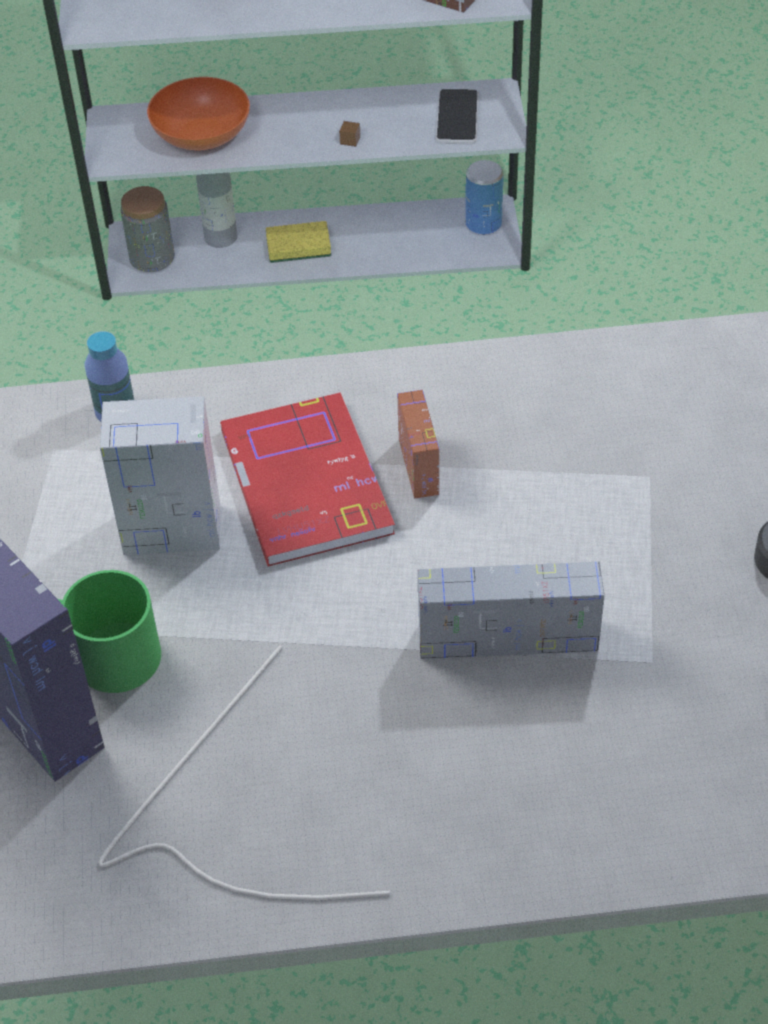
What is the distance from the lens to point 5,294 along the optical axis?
3125 mm

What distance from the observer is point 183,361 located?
3.004 metres

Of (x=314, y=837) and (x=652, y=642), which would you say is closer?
(x=314, y=837)

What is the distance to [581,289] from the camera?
309.3 centimetres

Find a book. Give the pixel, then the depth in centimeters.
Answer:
[306, 479], 184.0 centimeters

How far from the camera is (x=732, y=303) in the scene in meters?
3.060

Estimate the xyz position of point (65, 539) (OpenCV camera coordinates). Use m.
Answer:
(-0.327, 0.028, 1.818)

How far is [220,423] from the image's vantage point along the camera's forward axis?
6.226 feet

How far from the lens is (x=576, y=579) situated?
1653 millimetres

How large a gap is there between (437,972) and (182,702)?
762mm

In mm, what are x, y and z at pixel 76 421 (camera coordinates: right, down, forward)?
(-334, -98, 1926)

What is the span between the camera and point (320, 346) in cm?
301.8

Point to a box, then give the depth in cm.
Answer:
(510, 610), 165.3 cm

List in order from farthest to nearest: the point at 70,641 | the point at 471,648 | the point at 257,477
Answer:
the point at 257,477 > the point at 471,648 > the point at 70,641

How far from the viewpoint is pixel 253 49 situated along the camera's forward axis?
3578 millimetres

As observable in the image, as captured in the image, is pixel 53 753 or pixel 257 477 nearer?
pixel 53 753

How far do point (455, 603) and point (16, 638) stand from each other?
40.9 centimetres

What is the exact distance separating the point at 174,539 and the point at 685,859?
0.597 meters

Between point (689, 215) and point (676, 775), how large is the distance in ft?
5.899
